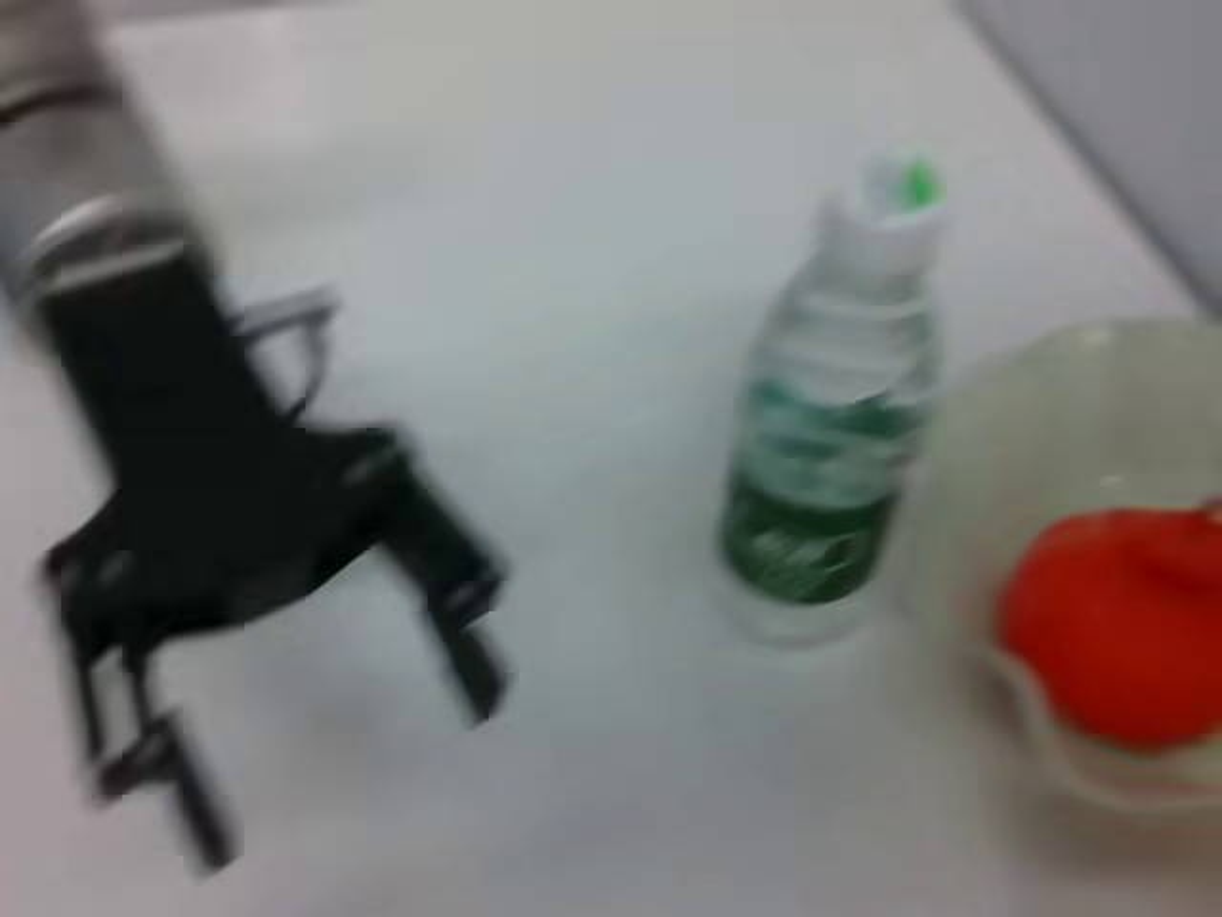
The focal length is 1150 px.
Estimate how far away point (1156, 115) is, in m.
0.564
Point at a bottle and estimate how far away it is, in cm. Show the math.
Location: (829, 480)
Opposite edges: (745, 368), (924, 426)
Apparent span = √((924 - 745)² + (426 - 368)²) = 188 px
Real span ≈ 5.7 cm
Distance = focal length · real span / apparent span = 1150 · 5.7 / 188 = 34.9 cm
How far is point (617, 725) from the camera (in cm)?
40.0
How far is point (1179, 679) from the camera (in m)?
0.367
